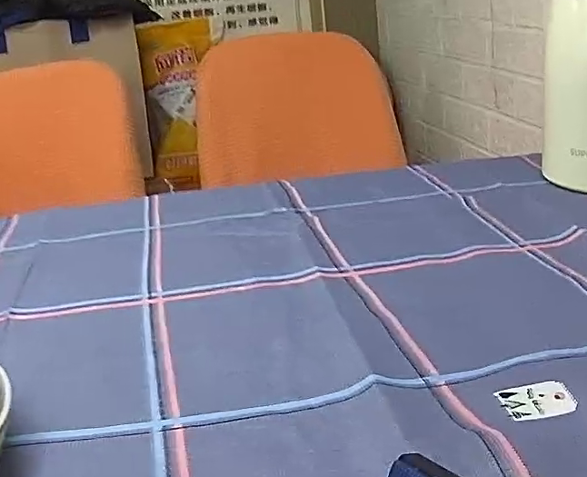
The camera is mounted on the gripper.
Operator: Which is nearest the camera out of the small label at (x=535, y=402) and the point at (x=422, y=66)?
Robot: The small label at (x=535, y=402).
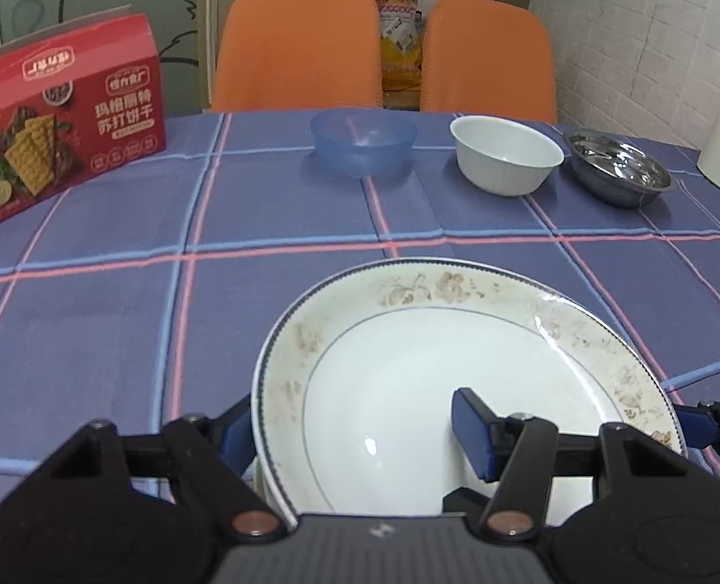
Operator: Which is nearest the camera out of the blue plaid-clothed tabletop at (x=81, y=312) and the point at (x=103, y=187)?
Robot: The blue plaid-clothed tabletop at (x=81, y=312).
